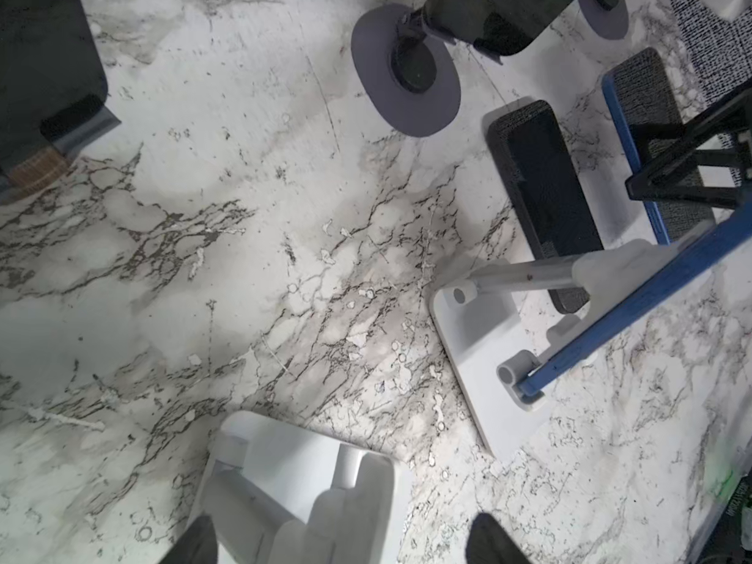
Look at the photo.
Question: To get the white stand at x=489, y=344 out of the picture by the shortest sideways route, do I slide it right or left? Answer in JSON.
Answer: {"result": "right"}

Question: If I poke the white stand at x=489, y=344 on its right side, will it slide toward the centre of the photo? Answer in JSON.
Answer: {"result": "yes"}

